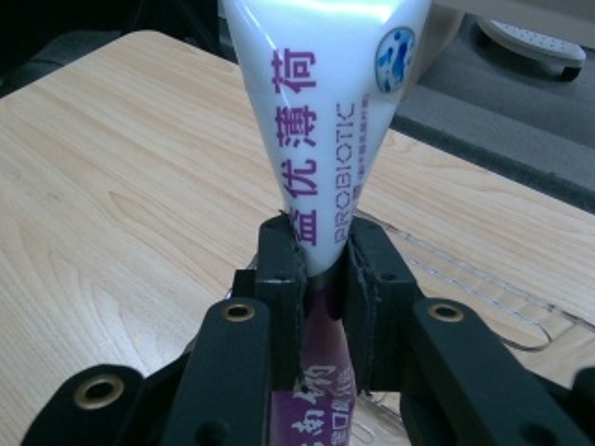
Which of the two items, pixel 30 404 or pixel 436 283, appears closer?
pixel 30 404

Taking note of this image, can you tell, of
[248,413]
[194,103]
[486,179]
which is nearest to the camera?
[248,413]

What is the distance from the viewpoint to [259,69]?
0.072 m

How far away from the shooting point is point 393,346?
3.09 inches

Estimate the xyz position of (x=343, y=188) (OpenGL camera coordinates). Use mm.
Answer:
(9, 7, -83)

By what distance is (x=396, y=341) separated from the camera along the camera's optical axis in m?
0.078

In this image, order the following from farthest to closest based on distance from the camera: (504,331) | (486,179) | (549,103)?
(549,103) → (486,179) → (504,331)

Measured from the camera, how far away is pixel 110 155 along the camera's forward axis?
297mm

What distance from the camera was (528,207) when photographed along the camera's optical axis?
0.291 m

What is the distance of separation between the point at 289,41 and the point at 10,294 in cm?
23.7

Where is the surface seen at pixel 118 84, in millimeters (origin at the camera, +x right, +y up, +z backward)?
(-161, 124, -354)

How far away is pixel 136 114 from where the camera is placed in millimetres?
329

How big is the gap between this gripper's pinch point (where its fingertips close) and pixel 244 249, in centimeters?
14.4

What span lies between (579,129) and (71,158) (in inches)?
58.05

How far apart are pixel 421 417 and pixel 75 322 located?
0.678 ft

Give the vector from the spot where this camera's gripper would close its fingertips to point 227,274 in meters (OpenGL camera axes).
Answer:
(-0.046, -0.024, -0.128)

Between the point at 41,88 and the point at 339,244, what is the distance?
368 mm

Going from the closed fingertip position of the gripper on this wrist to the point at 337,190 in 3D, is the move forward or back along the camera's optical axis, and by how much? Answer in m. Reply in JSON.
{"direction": "back", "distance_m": 0.030}

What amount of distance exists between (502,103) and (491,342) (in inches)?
59.63

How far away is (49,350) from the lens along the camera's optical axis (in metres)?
0.207

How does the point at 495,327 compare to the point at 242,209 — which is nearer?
the point at 495,327

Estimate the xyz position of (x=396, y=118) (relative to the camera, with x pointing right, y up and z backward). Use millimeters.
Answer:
(315, 334, -1294)

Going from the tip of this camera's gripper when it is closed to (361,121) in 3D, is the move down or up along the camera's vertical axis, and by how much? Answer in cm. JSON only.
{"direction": "up", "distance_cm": 2.5}

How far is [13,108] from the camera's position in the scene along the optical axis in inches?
12.85

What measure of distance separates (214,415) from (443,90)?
59.69 inches

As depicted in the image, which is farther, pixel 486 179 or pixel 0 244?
pixel 486 179

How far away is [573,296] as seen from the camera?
0.248 m
